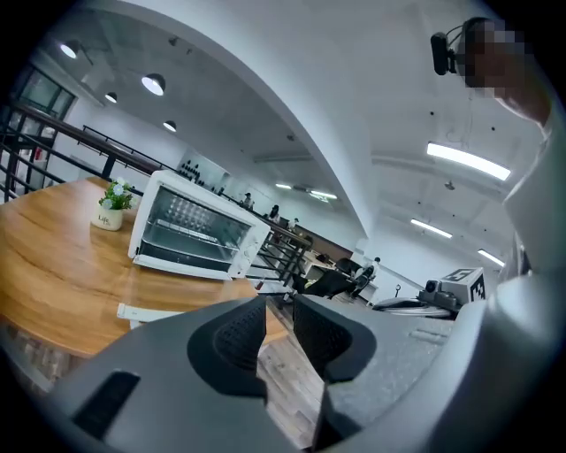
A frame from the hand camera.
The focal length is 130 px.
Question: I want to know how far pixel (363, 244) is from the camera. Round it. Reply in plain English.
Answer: Relative to the camera, pixel (363, 244) sits at a depth of 463 cm.

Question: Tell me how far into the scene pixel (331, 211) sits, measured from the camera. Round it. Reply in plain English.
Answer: The range from the camera to pixel (331, 211) is 544 cm.

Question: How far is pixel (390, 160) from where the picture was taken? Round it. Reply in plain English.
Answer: The scene depth at pixel (390, 160) is 232 cm.

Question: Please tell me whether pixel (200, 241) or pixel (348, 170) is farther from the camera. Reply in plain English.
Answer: Between pixel (200, 241) and pixel (348, 170), the object deeper in the scene is pixel (348, 170).

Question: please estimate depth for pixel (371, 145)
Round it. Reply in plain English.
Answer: Looking through the camera, pixel (371, 145) is about 233 cm away.

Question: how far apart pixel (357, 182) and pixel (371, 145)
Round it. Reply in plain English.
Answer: The straight-line distance between pixel (357, 182) and pixel (371, 145) is 91 cm.

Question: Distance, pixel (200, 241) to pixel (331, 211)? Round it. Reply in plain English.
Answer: Between pixel (200, 241) and pixel (331, 211), the distance is 554 cm.

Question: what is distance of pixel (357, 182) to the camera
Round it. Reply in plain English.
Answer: The depth of pixel (357, 182) is 267 cm.

